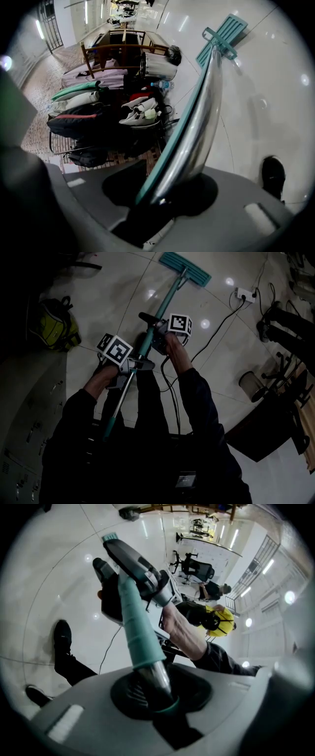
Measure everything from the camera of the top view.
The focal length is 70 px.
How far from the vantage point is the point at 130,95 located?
82.5 centimetres

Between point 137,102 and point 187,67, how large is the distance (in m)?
0.482

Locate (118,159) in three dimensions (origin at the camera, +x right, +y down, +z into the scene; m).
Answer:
(-0.471, 0.406, 0.760)

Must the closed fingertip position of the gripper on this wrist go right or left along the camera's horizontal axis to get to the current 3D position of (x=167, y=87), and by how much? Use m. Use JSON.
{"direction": "right", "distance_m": 0.084}

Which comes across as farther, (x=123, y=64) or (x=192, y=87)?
(x=123, y=64)

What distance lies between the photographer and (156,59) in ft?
1.531

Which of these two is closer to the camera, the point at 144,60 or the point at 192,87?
the point at 192,87

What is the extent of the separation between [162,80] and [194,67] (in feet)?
0.961

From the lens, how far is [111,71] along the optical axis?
0.676 metres

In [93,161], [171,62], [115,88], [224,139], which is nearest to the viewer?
[224,139]

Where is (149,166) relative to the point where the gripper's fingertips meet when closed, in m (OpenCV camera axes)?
(-0.103, 0.462, 0.738)

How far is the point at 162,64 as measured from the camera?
495 mm

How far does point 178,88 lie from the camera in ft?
1.898

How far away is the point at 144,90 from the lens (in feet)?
2.194

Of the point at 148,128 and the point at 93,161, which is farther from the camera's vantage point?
the point at 148,128

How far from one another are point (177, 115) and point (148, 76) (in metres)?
0.429

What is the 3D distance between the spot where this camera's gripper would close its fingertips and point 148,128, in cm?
61.2

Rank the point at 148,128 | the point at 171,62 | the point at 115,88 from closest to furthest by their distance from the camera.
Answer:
the point at 171,62
the point at 148,128
the point at 115,88

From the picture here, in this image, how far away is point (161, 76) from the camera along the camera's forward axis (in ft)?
1.923

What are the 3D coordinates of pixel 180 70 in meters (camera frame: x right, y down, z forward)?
(0.180, -0.435, 0.505)

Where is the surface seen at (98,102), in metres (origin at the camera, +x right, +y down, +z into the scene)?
(-0.499, -0.183, 0.512)

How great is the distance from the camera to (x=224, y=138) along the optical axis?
0.307 metres

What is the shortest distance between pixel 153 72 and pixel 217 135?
636 millimetres

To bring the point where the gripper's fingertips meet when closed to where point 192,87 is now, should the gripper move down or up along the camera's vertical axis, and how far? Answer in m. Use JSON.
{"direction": "up", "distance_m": 0.300}

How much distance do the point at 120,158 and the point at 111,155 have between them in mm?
111

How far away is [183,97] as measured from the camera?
1.819 ft

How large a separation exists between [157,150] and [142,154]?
19.7 centimetres
